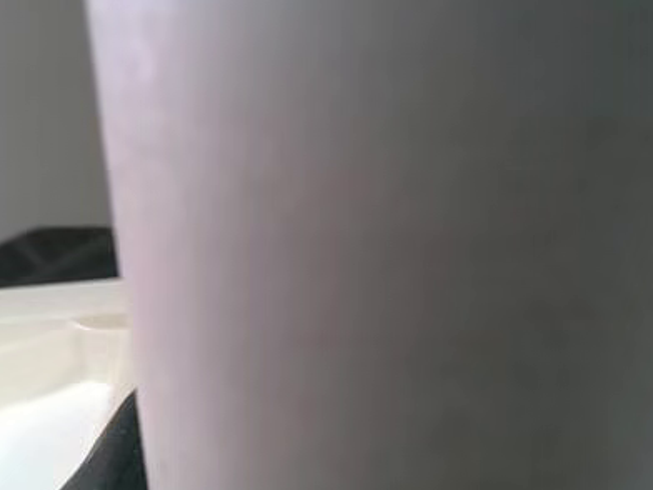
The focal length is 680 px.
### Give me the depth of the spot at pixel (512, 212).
1.8 inches

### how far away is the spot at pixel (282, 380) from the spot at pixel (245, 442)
0.3 inches

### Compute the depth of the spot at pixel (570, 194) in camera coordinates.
1.8 inches

